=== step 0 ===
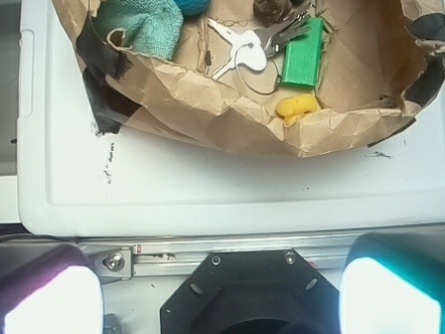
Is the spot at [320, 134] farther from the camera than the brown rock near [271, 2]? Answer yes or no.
No
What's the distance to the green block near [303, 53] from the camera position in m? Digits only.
0.282
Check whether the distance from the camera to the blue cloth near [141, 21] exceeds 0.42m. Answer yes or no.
No
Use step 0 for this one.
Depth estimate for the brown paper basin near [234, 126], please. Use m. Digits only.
0.186
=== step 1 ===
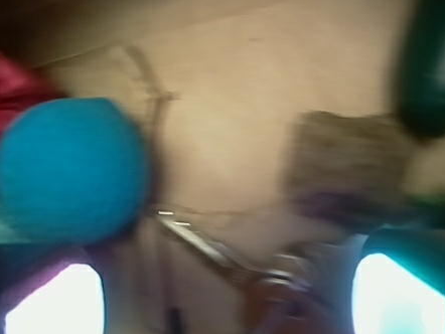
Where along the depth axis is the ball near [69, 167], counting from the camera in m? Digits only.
0.078
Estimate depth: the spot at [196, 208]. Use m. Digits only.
0.105
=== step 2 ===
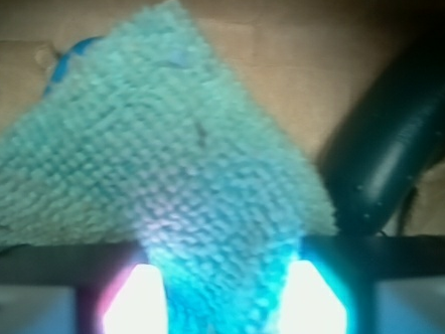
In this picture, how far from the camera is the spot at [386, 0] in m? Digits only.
0.092
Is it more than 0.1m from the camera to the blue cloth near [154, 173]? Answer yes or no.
No
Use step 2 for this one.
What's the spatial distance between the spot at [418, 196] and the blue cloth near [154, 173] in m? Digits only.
0.068
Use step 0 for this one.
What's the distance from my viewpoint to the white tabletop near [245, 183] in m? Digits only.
0.291
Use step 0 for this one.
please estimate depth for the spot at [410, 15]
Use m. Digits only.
0.197
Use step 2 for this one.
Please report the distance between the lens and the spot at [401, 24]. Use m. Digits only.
0.095
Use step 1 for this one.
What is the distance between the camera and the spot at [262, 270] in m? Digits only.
0.100
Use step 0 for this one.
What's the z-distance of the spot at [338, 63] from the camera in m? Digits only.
0.293
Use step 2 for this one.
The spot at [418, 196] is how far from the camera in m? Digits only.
0.087
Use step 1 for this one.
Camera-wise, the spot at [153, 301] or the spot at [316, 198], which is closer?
spot at [316, 198]
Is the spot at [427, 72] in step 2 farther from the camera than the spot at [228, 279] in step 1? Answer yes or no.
No
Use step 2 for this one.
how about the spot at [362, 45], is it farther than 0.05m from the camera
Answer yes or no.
Yes
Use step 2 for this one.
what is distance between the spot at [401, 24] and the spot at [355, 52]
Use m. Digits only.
0.017
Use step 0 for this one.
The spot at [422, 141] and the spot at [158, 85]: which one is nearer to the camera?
spot at [158, 85]
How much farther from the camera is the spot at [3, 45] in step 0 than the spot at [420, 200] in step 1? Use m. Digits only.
0.225
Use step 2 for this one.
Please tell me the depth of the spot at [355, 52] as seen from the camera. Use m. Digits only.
0.095
